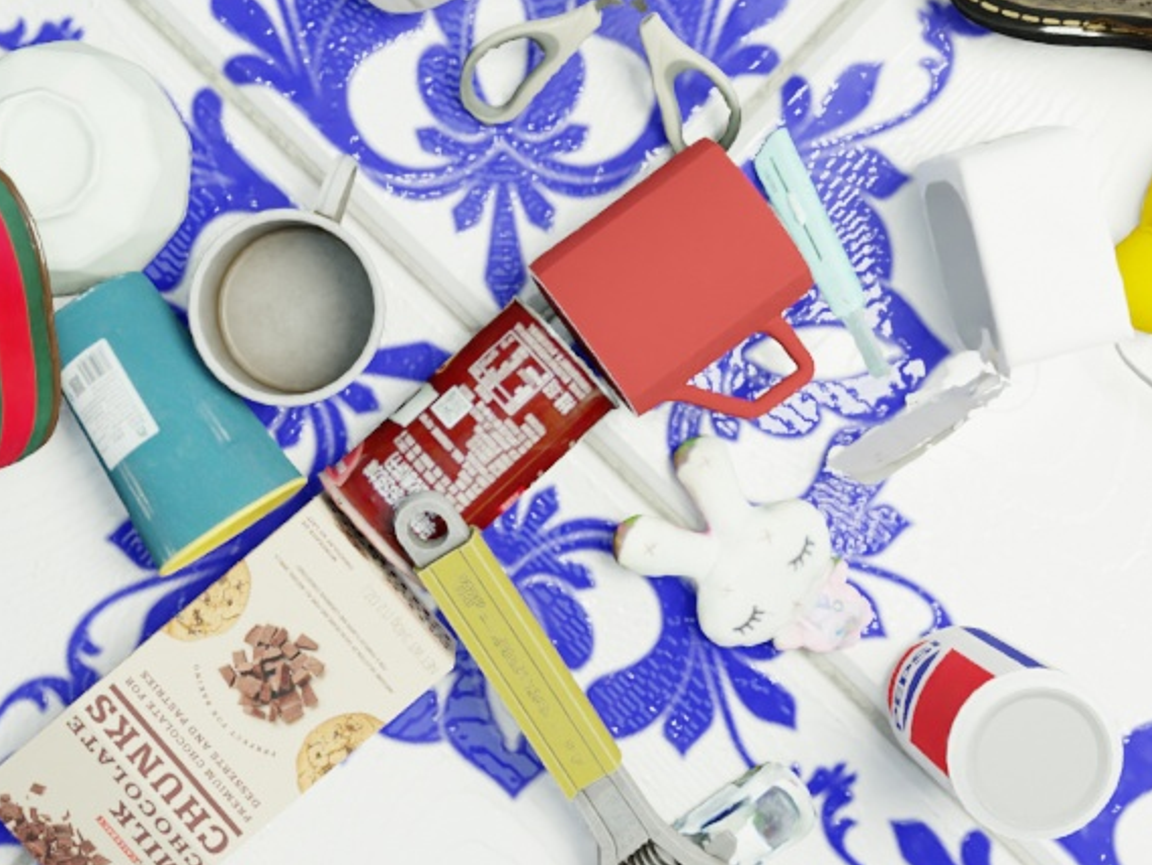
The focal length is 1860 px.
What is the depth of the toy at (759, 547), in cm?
85.0
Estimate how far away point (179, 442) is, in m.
0.79
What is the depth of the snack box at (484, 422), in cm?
83.1
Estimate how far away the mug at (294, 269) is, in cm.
82.7
